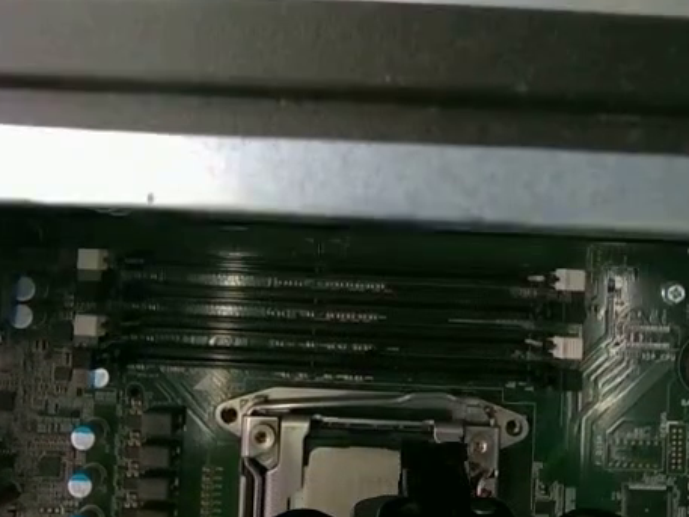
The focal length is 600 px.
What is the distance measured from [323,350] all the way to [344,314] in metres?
0.014

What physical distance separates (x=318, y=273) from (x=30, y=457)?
0.371 ft

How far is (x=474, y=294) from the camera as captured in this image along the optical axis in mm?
195

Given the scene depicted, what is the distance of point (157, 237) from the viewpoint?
0.669 ft

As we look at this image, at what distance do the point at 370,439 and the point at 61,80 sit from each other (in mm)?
162

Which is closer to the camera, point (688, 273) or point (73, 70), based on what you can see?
point (73, 70)

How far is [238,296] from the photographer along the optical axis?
0.202 meters

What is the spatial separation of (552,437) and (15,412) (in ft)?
0.584

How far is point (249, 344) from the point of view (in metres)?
0.201

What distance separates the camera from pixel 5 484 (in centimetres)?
20.8

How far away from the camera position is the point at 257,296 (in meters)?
0.201

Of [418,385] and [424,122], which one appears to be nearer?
[424,122]

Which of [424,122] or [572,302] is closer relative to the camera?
[424,122]

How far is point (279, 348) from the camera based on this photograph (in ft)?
0.658

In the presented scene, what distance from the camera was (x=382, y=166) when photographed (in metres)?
0.051

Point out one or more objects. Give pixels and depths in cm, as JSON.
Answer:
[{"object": "cpu cover", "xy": [370, 410], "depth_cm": 19.6}]

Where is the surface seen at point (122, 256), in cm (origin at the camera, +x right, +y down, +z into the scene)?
(-7.1, -0.1, 19.9)

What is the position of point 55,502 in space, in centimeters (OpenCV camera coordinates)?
(-9.5, 8.0, 20.6)
